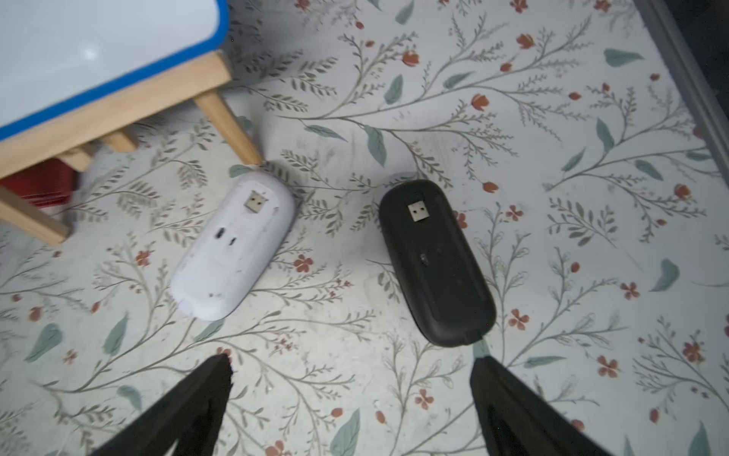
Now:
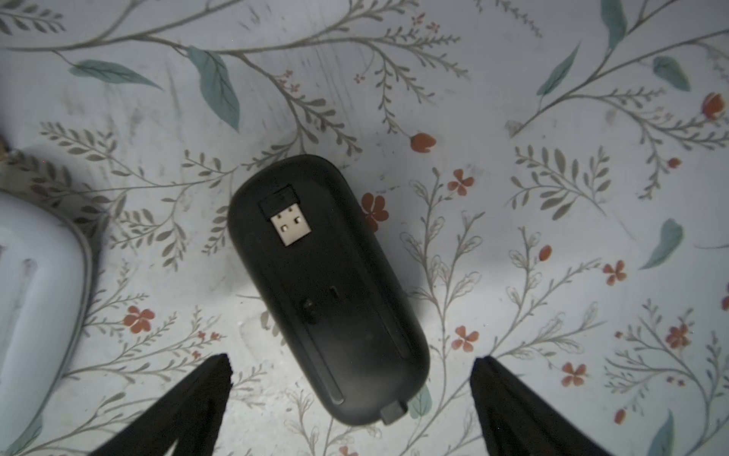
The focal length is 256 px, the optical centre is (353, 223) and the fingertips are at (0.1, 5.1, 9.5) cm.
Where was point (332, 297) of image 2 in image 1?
[438, 255]
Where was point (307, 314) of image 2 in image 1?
[422, 262]
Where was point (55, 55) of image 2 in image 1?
[299, 121]
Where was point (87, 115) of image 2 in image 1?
[306, 149]
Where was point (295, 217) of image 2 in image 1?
[421, 207]
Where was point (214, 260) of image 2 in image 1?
[356, 235]
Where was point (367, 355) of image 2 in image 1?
[459, 292]
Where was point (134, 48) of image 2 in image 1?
[338, 122]
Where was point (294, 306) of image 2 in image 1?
[414, 255]
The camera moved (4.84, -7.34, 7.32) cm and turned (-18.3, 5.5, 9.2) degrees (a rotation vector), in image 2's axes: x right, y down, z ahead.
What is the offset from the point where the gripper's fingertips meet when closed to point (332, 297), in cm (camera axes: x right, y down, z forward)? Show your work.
Match in image 1: (438, 255)
Lens distortion: small
With the camera's turn undone = (438, 255) rotated by (18.3, -5.5, -9.2) degrees = (410, 161)
Parallax in y = 161 - 297 = -136 px
Pixels from centre = 161 - 223 = -62 px
Depth = (focal length * move down - pixels from centre * move ahead) / parallax = (256 * (-7.34) - (-62) * 7.32) / (-136) = (-1879.04 - (-453.84)) / (-136) = -1425.2 / (-136) = 10.5 cm
Right of the camera ~ -0.8 cm
Down from the camera ~ 2.8 cm
From the fingertips = (right, down, depth) - fingertips = (-0.8, 2.8, 10.5) - (0.1, 5.1, 9.5) = (-0.9, -2.3, 1.0) cm
If I closed now, would that point be between the fingertips? no
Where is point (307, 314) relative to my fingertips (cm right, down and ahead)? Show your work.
Match in image 1: (422, 262)
Lens distortion: small
With the camera's turn undone = (422, 262) rotated by (18.3, -5.5, -9.2) degrees = (395, 170)
Parallax in y = 170 - 314 = -144 px
Pixels from centre = 170 - 223 = -53 px
Depth = (focal length * move down - pixels from centre * move ahead) / parallax = (256 * (-7.34) - (-53) * 7.32) / (-144) = (-1879.04 - (-387.96)) / (-144) = -1491.08 / (-144) = 10.4 cm
Right of the camera ~ -1.8 cm
Down from the camera ~ 3.4 cm
From the fingertips = (right, down, depth) - fingertips = (-1.8, 3.4, 10.4) - (0.1, 5.1, 9.5) = (-1.9, -1.7, 0.9) cm
If I closed now, would that point be between the fingertips? maybe
